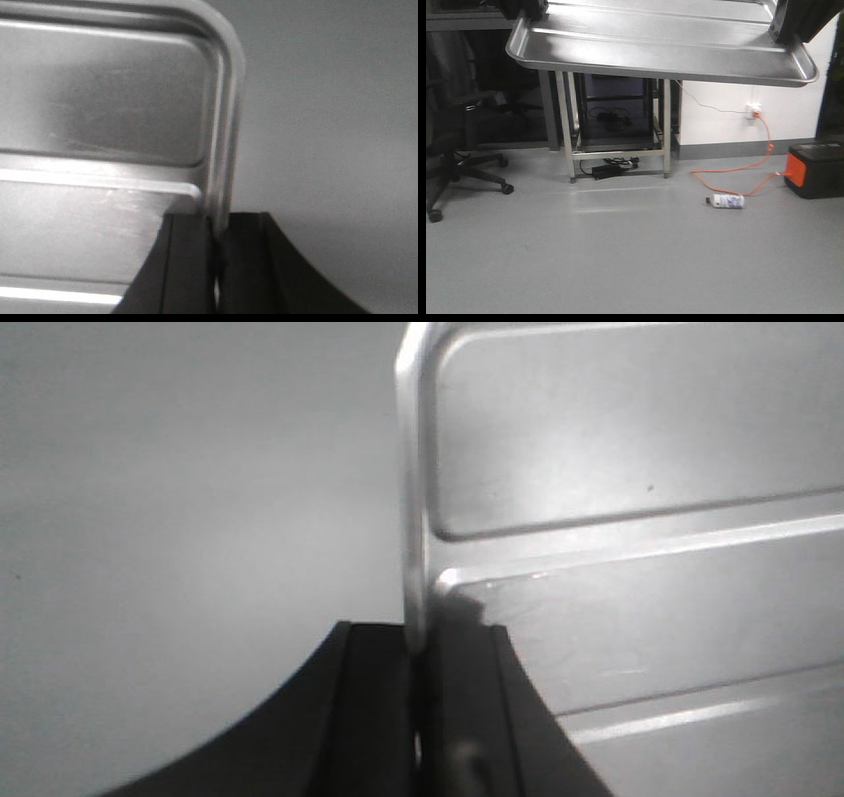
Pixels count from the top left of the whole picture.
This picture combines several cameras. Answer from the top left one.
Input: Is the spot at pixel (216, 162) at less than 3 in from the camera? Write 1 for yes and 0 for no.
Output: 0
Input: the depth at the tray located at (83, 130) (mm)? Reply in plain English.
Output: Seen from the camera, the tray located at (83, 130) lies at a depth of 114 mm.
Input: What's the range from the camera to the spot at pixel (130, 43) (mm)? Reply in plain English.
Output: The spot at pixel (130, 43) sits 106 mm from the camera.
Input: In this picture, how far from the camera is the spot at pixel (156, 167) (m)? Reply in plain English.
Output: The spot at pixel (156, 167) sits 0.118 m from the camera.
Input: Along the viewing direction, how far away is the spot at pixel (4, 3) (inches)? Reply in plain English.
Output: The spot at pixel (4, 3) lies at roughly 4.0 in from the camera.
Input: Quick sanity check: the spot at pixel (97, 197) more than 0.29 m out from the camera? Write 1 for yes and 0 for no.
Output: 0
